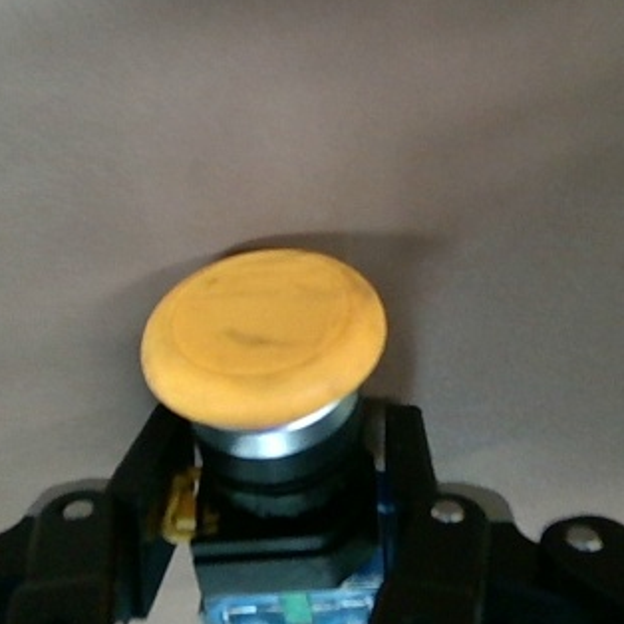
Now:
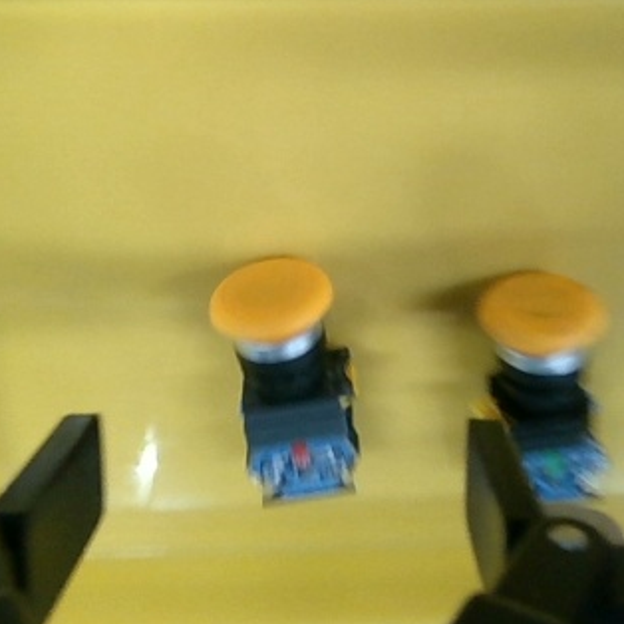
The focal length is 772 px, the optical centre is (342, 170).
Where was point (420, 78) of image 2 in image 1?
out of view
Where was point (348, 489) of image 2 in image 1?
out of view
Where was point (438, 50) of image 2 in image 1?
out of view
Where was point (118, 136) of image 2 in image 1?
out of view
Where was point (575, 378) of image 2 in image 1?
moved
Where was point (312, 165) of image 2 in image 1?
out of view
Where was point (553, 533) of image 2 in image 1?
on the gripper
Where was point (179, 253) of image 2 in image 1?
out of view
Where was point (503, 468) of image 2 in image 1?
on the gripper
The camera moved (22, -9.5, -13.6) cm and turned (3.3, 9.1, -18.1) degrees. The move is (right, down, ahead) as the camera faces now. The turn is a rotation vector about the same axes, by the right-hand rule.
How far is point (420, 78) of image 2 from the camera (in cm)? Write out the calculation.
Match in image 1: out of view, so can't triangulate
Estimated depth ≈ 23.7 cm
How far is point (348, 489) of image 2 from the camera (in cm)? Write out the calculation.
Match in image 1: out of view, so can't triangulate
Estimated depth ≈ 25.7 cm
